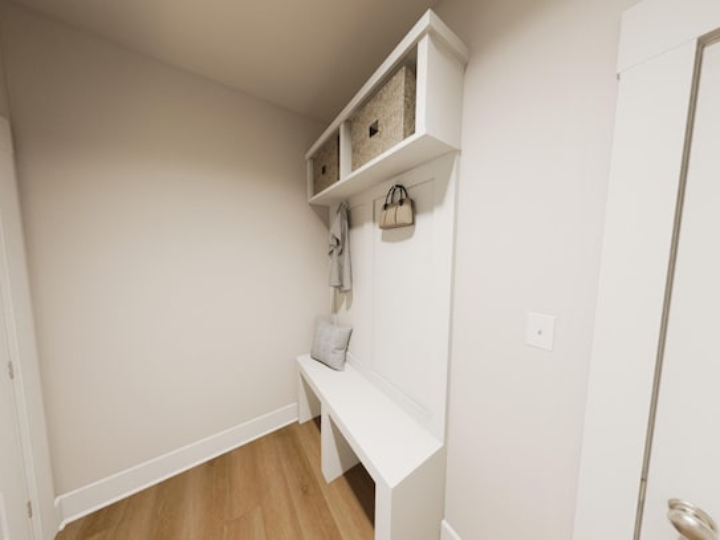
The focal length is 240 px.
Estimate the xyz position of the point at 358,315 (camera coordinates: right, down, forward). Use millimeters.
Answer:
(-39, 353, 1919)

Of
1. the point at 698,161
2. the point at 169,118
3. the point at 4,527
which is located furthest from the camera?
the point at 169,118

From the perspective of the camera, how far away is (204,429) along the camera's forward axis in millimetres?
1724

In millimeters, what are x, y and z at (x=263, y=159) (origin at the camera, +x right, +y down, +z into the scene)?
(-791, -870, 1869)

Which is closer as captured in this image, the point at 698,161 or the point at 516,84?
the point at 698,161

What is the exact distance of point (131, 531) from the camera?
4.10ft

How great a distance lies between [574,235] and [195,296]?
2054 mm

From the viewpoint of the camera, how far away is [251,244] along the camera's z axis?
1.85 meters

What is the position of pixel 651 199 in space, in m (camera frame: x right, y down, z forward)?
(0.73, -0.18, 0.69)

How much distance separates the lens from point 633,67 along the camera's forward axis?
713 millimetres

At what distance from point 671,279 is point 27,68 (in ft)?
8.98

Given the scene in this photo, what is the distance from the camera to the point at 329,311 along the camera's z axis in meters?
2.32

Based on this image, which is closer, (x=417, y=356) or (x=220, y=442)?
(x=417, y=356)

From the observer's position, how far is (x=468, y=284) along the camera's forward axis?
45.6 inches

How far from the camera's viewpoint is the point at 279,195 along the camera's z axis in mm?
1967

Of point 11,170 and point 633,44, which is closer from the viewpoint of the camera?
point 633,44

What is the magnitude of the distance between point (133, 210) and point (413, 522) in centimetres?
227

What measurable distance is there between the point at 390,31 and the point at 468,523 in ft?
8.28

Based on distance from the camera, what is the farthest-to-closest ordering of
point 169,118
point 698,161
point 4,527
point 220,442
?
point 220,442 > point 169,118 > point 4,527 > point 698,161

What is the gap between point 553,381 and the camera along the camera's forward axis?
3.03 feet

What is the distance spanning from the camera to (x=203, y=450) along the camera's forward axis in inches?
67.1

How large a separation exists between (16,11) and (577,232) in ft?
8.75

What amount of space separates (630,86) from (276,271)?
1.99 meters
